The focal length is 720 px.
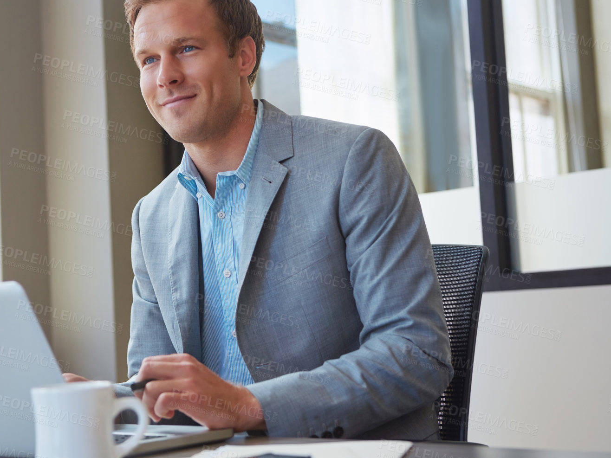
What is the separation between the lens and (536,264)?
221 cm

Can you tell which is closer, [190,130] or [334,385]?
[334,385]

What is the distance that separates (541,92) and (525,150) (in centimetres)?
18

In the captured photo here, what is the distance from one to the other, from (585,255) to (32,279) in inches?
87.2

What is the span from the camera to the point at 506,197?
7.46ft

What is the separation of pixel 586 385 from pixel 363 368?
1.18 meters

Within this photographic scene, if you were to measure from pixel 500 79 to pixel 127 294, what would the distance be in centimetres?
165

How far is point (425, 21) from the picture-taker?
2.48m

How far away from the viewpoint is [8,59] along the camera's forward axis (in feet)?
10.1

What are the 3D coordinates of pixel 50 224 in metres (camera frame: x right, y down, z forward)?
(-1.13, -0.02, 3.13)

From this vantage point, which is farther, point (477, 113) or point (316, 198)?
point (477, 113)

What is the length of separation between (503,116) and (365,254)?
3.88 feet

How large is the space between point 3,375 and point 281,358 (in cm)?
62

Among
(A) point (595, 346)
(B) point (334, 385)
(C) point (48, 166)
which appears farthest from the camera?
(C) point (48, 166)

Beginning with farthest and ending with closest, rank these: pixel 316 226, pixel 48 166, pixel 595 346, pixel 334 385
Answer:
pixel 48 166 → pixel 595 346 → pixel 316 226 → pixel 334 385

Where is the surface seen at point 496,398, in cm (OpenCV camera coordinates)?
(59, 52, 225)

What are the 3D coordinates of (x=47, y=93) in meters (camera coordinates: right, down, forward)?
(-1.16, -0.61, 3.17)

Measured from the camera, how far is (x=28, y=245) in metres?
3.08

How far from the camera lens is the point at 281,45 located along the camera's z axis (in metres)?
2.92

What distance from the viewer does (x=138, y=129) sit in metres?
3.08

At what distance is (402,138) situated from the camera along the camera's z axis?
2534 mm

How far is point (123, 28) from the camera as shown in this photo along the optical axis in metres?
3.04

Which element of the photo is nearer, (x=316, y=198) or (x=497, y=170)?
(x=316, y=198)
